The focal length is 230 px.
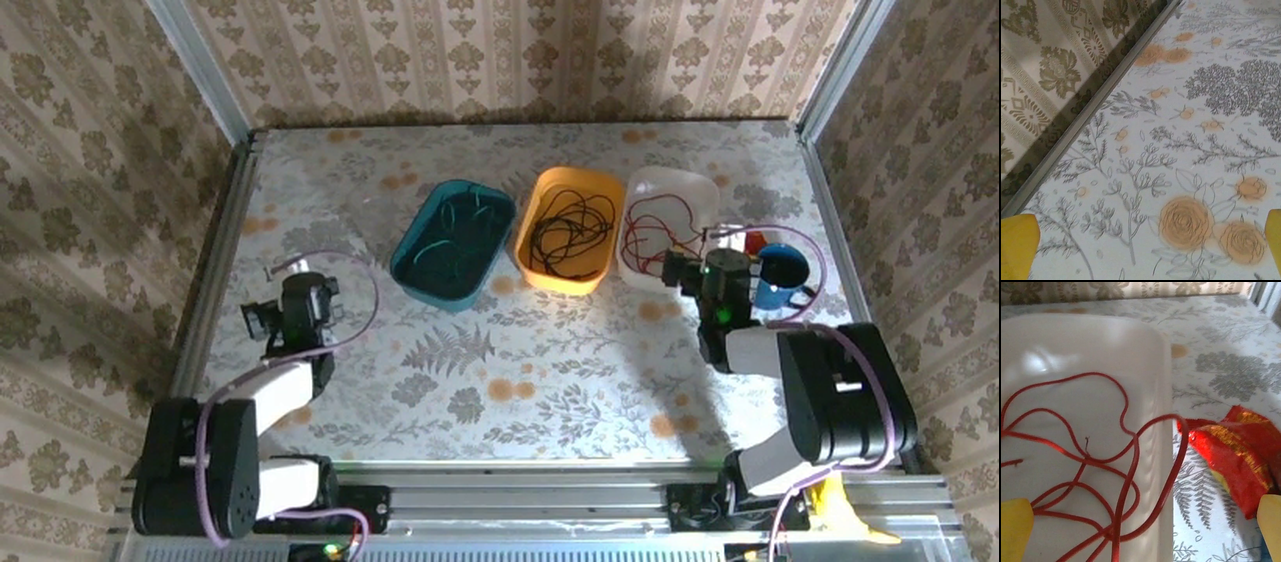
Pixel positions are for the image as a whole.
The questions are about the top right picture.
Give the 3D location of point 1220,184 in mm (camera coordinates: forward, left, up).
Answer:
(175, -62, -35)

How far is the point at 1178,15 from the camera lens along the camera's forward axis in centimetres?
33.6

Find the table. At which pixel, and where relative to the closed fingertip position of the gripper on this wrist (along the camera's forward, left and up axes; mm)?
[1221, 146], offset (100, -65, 29)

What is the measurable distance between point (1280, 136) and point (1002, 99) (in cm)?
28.1

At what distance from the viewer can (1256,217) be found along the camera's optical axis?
15.5 centimetres

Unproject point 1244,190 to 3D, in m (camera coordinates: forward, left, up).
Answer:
(0.167, -0.077, -0.038)

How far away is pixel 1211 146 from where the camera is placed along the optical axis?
0.644ft

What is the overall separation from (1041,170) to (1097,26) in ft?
0.737

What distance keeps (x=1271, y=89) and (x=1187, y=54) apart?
11.0cm

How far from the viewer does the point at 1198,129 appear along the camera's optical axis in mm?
210

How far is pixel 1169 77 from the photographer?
263mm

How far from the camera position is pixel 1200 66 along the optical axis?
10.19 inches

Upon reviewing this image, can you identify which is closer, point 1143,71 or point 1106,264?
point 1106,264

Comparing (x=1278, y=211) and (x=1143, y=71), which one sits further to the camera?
(x=1143, y=71)

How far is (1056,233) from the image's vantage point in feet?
0.630

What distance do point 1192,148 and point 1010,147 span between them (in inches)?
8.54

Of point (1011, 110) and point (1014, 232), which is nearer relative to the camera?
point (1014, 232)

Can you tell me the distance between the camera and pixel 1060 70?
0.307 metres
